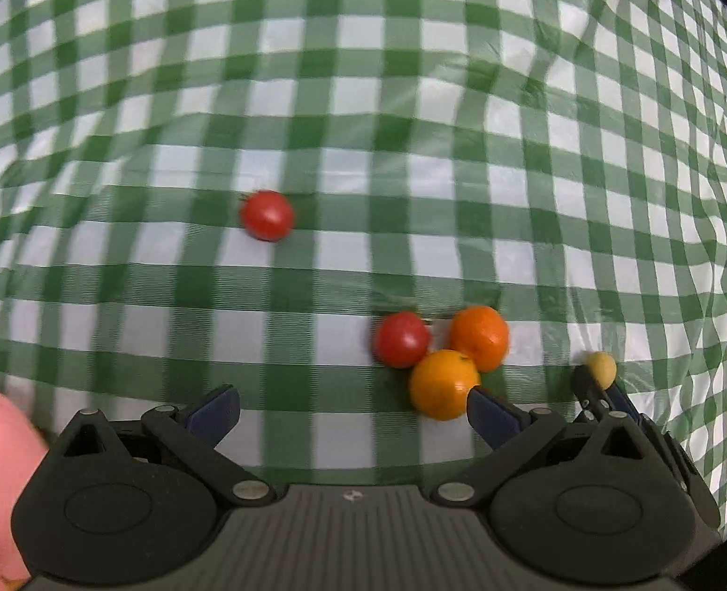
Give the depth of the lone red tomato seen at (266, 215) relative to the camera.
Looks like 8.0 in.
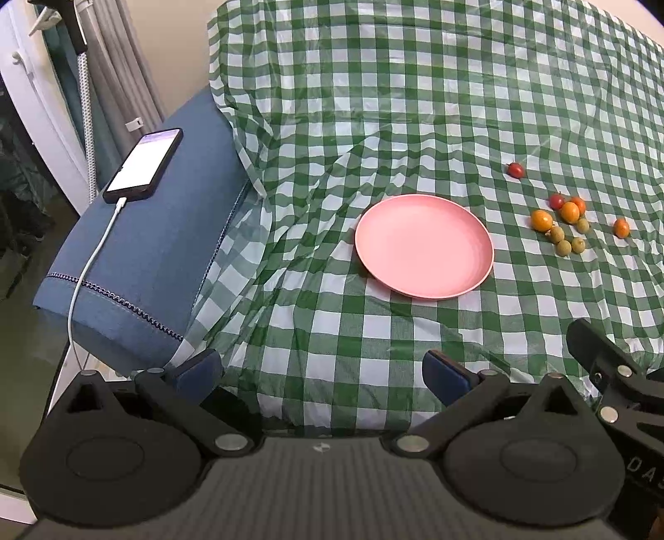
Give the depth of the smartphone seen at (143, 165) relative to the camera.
Looks like 13.4 in.
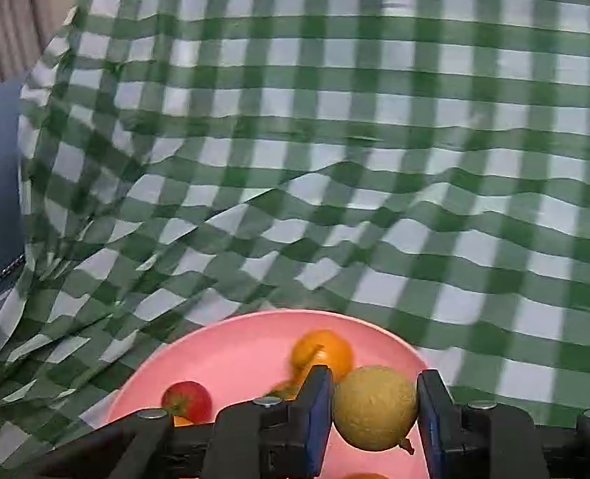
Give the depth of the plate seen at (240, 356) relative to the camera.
Looks like 13.3 in.
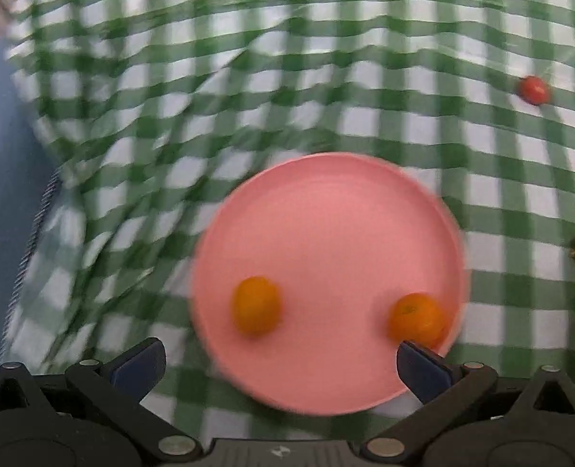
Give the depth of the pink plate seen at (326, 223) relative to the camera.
Looks like 11.0 in.
